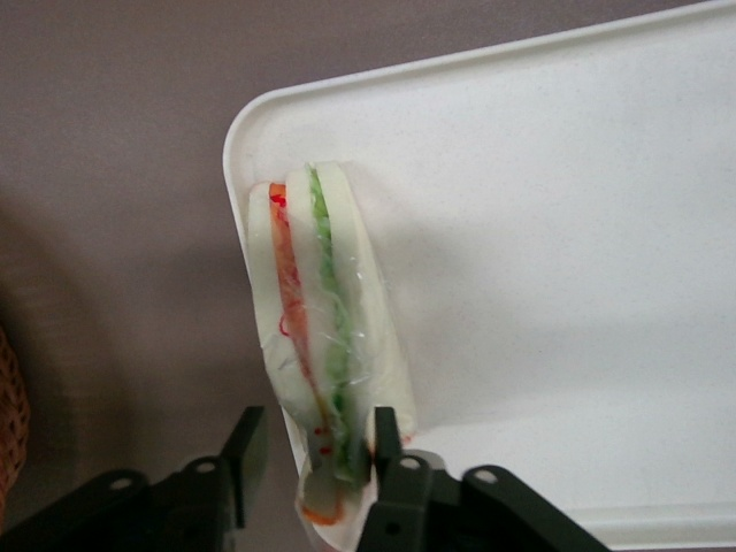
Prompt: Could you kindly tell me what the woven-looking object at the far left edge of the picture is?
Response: Part of a woven basket

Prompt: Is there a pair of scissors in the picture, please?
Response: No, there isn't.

Prompt: What's the spatial distance between point (300, 316) and point (415, 328) in centimeters?
Response: Close to 8.8cm.

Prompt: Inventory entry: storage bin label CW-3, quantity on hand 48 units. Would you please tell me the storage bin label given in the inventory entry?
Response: CW-3

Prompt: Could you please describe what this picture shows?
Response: A wrapped sandwich with red and green fillings rests at the edge of a white tray on a brownish-grey surface, with black gripper jaws reaching in from the bottom.

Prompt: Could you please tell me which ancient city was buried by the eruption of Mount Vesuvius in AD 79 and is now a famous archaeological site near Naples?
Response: The city was Pompeii, though nearby Herculaneum was buried as well.

